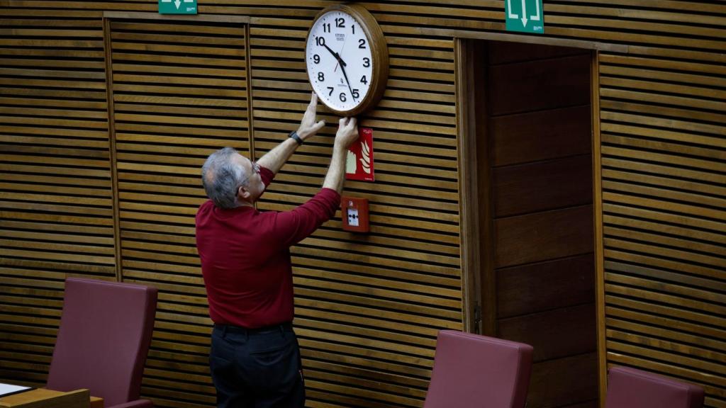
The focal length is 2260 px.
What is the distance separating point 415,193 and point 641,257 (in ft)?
6.07

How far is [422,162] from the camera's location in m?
11.6

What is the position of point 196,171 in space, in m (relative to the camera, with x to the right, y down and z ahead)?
(-0.97, -0.19, 13.17)

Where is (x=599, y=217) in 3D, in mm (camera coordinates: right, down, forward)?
(1091, 61, 10419)

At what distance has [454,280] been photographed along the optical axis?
11.6 m

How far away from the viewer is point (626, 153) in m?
10.1

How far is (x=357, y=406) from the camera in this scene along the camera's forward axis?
12649 millimetres

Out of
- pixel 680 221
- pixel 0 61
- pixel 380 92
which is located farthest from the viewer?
pixel 0 61

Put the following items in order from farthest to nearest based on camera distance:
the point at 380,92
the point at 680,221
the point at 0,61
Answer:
the point at 0,61 → the point at 380,92 → the point at 680,221

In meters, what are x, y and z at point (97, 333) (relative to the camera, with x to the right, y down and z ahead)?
(-1.42, 0.70, 12.11)

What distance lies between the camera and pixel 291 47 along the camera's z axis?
484 inches

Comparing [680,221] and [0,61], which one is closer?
[680,221]

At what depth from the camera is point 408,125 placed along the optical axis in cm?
1161

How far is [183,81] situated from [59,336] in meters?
1.70

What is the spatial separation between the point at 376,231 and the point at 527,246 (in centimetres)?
91

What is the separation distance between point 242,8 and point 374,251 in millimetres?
1552

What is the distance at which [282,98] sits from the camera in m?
12.5

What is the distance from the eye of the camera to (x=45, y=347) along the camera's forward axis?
47.1 ft

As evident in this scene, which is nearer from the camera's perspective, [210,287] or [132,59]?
[210,287]

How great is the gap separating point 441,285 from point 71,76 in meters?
3.13

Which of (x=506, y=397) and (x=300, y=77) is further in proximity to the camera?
(x=300, y=77)

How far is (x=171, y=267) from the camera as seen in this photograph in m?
13.6

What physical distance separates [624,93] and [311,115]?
235cm
